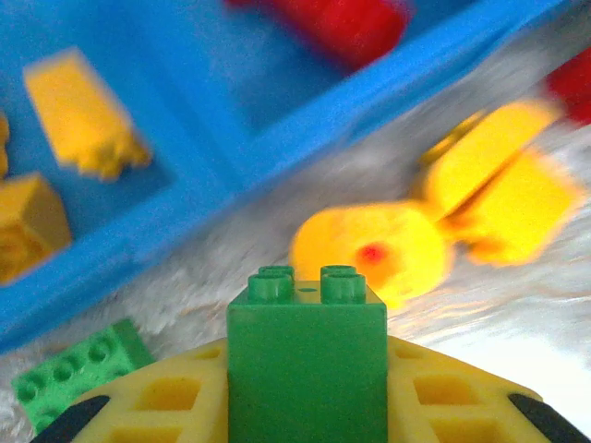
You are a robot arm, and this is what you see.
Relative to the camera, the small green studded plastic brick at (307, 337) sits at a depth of 6.9 centimetres.
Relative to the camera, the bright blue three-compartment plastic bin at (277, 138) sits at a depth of 11.8 centimetres.
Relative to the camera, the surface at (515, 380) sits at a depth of 17.4 centimetres.
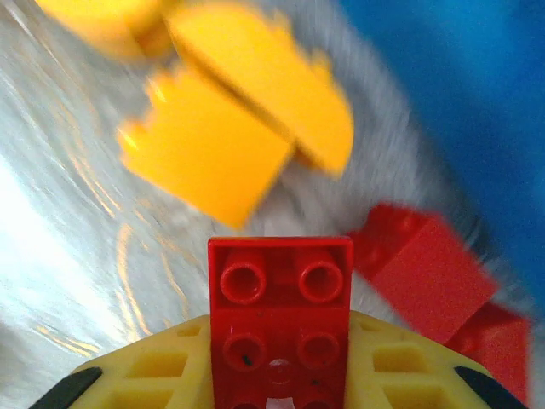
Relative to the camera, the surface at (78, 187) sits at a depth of 11.8 centimetres.
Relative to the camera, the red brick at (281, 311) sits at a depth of 7.2 centimetres.
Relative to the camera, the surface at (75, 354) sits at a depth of 12.6 centimetres.
